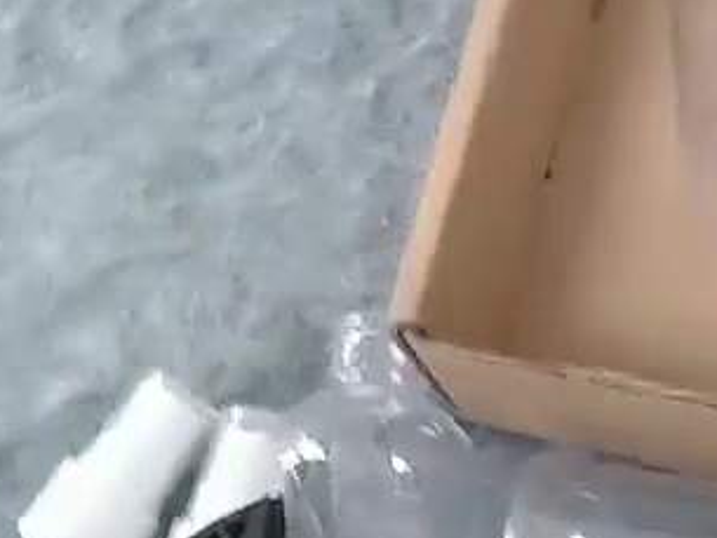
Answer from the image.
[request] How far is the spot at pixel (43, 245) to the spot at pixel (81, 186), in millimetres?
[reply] around 17 millimetres
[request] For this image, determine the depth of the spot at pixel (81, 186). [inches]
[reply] around 10.4 inches
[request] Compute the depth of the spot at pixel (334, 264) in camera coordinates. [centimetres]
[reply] around 23.2 centimetres
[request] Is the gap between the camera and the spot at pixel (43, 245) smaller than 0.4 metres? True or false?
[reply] true
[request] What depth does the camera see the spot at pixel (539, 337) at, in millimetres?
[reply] around 215 millimetres
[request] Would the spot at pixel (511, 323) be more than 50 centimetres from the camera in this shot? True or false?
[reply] false
